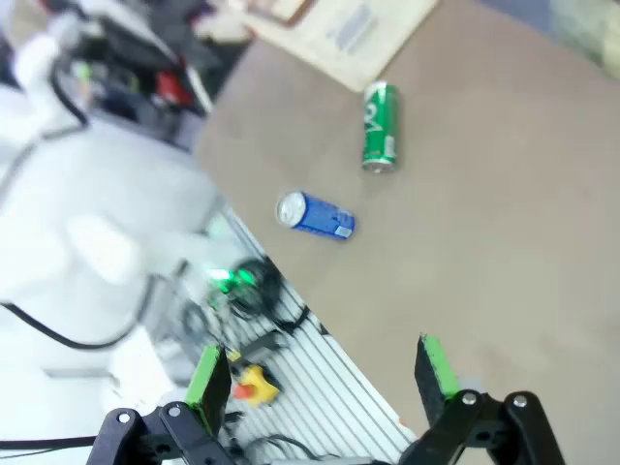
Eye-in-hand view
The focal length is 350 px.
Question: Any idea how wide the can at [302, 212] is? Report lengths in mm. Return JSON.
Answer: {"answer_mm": 46}

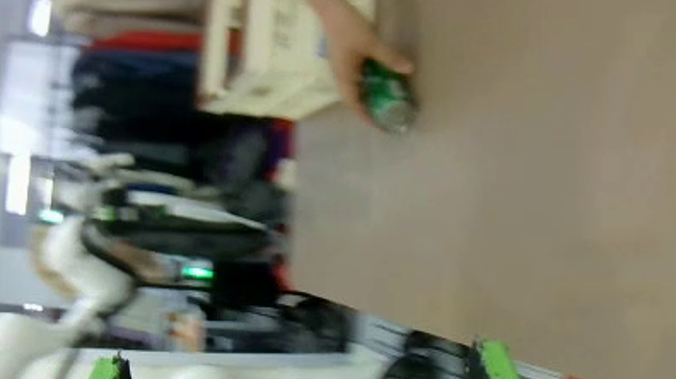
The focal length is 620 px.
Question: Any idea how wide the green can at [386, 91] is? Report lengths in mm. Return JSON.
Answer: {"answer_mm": 63}

